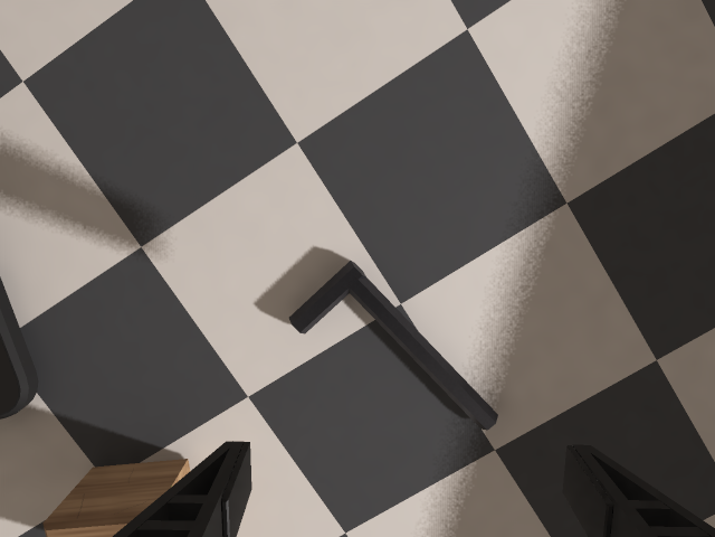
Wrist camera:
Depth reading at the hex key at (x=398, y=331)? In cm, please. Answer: roughly 16.5 cm
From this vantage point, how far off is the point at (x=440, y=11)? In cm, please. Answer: roughly 15.3 cm
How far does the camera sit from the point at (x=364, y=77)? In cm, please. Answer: roughly 15.7 cm
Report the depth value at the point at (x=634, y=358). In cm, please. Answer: roughly 17.1 cm
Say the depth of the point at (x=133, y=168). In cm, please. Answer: roughly 16.4 cm
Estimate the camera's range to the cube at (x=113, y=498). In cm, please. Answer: roughly 16.2 cm
